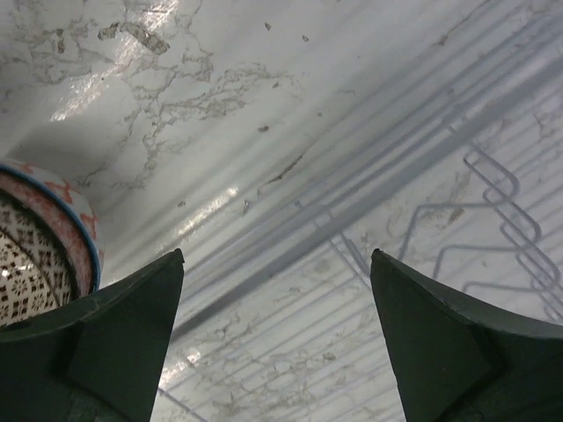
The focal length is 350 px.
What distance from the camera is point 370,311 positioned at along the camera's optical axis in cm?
28.8

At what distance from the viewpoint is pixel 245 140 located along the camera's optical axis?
8.90 inches

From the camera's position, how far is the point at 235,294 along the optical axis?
0.28m

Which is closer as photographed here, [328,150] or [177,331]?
[328,150]

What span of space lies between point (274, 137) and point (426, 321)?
16.0cm

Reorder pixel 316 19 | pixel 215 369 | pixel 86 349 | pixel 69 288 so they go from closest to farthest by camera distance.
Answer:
1. pixel 86 349
2. pixel 69 288
3. pixel 316 19
4. pixel 215 369

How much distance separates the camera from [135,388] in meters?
0.10

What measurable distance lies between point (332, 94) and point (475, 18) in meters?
0.09

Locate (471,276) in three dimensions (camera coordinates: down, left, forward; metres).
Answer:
(0.053, -0.157, 0.278)

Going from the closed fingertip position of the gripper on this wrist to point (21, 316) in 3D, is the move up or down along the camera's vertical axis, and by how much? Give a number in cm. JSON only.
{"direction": "down", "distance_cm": 2.7}

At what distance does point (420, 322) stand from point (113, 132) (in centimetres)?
20.9

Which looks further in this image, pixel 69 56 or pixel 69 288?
pixel 69 56

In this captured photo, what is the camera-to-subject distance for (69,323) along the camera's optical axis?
75mm

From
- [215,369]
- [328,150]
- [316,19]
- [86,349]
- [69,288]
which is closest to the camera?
[86,349]

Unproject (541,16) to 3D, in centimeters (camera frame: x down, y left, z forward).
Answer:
(-11.7, -15.6, 20.4)

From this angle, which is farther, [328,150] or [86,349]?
[328,150]

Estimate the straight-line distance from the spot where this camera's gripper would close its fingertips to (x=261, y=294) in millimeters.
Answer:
136

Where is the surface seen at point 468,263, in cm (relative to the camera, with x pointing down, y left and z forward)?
(4.1, -15.1, 27.3)

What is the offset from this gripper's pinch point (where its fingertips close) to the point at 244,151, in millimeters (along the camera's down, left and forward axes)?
(-61, 21, 80)

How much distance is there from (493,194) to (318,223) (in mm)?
129

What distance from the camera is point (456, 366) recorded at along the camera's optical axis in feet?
0.26

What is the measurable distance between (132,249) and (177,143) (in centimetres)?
8.9

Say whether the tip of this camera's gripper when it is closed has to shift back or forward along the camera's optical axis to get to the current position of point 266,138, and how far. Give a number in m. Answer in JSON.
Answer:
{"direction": "forward", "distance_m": 0.077}

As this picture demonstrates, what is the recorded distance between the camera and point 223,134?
224 millimetres

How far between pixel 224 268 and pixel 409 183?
0.15 metres

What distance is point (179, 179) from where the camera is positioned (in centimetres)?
23.5

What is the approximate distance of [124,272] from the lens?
0.864 ft
